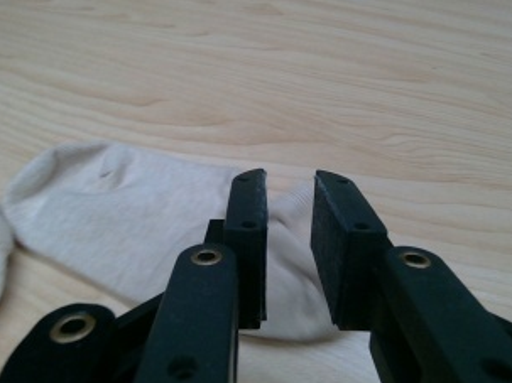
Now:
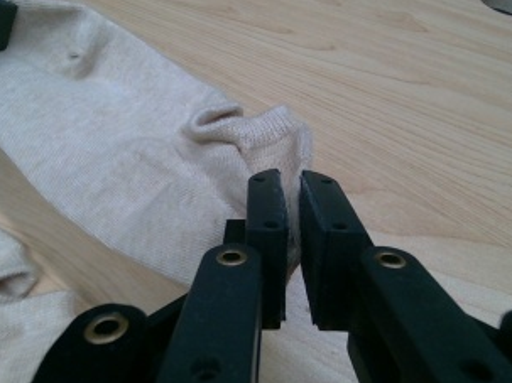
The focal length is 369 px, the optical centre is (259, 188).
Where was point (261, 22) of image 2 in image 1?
[148, 22]
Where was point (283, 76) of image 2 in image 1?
[165, 57]
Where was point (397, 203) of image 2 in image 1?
[249, 125]
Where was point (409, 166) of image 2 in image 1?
[260, 102]
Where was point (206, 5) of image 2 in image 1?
[103, 15]
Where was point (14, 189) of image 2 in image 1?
out of view
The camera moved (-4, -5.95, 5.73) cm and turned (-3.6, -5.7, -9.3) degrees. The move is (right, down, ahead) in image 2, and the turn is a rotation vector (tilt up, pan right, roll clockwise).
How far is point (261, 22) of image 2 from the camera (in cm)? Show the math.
Same point in image 1: (148, 22)
Lens distortion: small
With the camera's turn undone = (148, 22) rotated by (3.6, 5.7, 9.3) degrees = (214, -16)
Disparity in x = 214 - 261 = -47 px
Pixels from centre = 214 - 259 = -45 px
Depth = (focal length * move right - pixels from centre * move ahead) / disparity = (369 * (-4) - (-45) * 5.73) / (-47) = (-1476 - (-257.85)) / (-47) = -1218.15 / (-47) = 25.9 cm
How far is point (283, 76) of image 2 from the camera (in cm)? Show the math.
Same point in image 1: (165, 57)
Lens distortion: small
With the camera's turn undone = (165, 57) rotated by (3.6, 5.7, 9.3) degrees = (225, 22)
Disparity in x = 225 - 283 = -58 px
Pixels from centre = 225 - 259 = -34 px
Depth = (focal length * move right - pixels from centre * move ahead) / disparity = (369 * (-4) - (-34) * 5.73) / (-58) = (-1476 - (-194.82)) / (-58) = -1281.18 / (-58) = 22.1 cm
